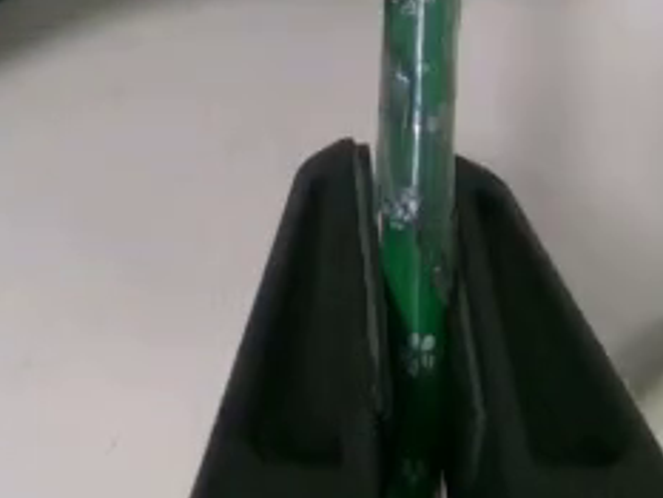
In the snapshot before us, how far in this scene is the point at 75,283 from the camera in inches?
7.68

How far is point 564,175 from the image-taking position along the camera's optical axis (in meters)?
0.202

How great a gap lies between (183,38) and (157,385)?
7.4cm

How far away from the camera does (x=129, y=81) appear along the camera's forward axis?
19.6 centimetres

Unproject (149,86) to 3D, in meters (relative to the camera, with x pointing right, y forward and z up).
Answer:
(-0.039, 0.196, 0.035)

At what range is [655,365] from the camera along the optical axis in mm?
201

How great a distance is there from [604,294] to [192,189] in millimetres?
91

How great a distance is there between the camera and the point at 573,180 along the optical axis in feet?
0.662

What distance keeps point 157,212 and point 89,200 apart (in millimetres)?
14

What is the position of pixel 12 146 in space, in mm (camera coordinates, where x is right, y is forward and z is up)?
(-67, 194, 22)

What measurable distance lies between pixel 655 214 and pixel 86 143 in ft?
0.403

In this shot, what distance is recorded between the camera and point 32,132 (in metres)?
0.194

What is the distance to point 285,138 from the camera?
7.82 inches

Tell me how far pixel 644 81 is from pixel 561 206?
0.113 ft

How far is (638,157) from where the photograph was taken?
20.2 cm

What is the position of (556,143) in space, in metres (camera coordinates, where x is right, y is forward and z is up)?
(0.049, 0.202, 0.023)

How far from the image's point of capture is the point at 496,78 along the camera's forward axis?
203 millimetres

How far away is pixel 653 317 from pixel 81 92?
131mm
